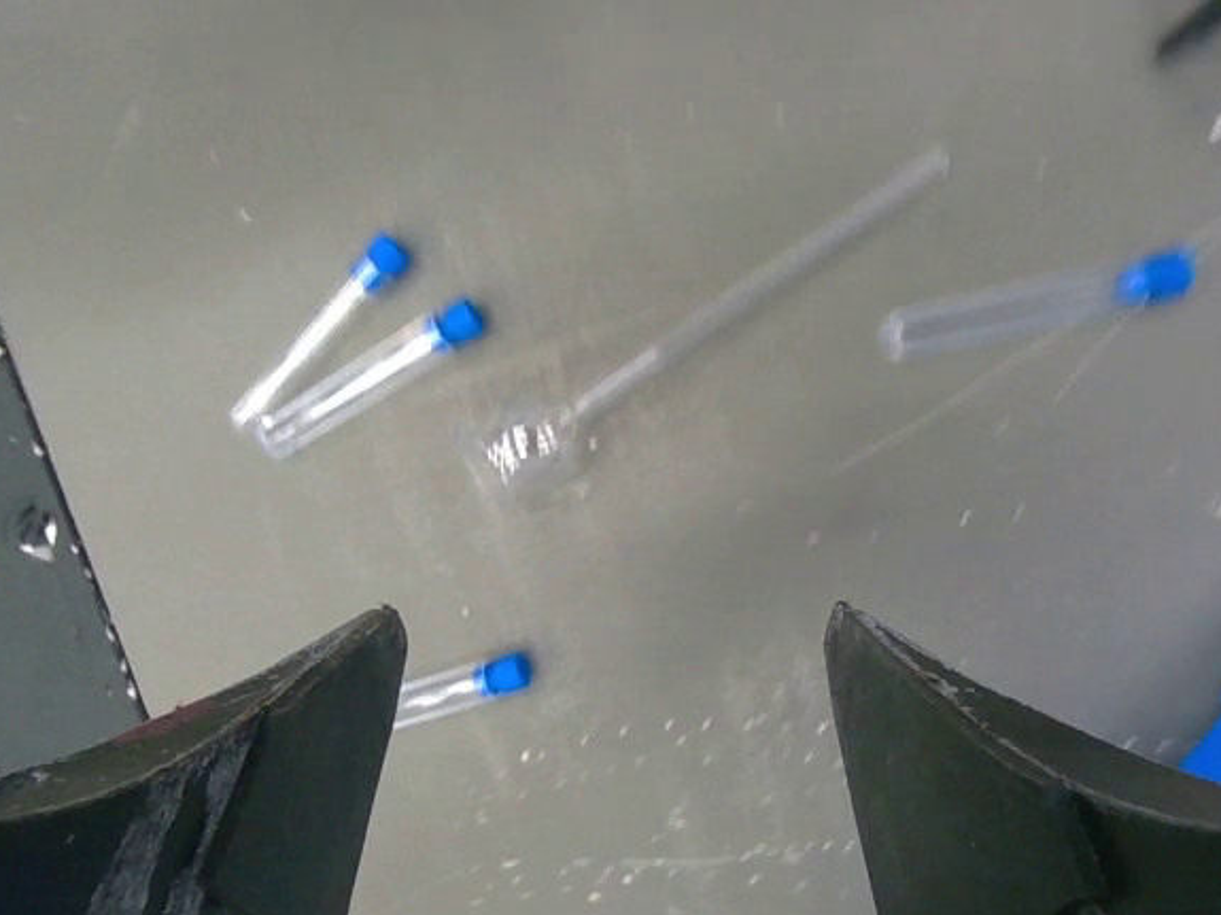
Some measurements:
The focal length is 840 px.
**Question:** Assuming x increases rightward, does the blue-capped test tube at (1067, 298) have a smaller x-coordinate than the image's centre pixel?
a. yes
b. no
**Answer:** b

**Question:** Where should a robot be, right or left of the blue-capped test tube, to pull it away from the side edge of the picture it's nearest?
a. left
b. right
**Answer:** a

